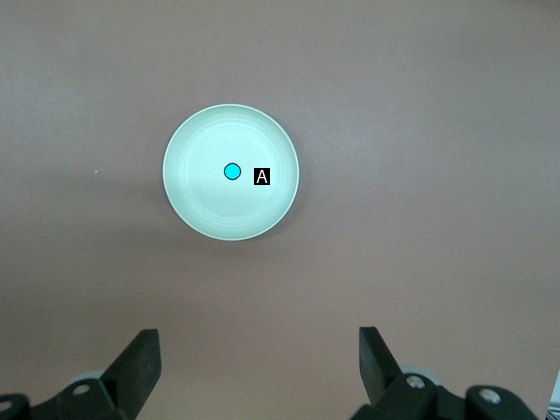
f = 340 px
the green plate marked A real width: 226 mm
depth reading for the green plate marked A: 580 mm
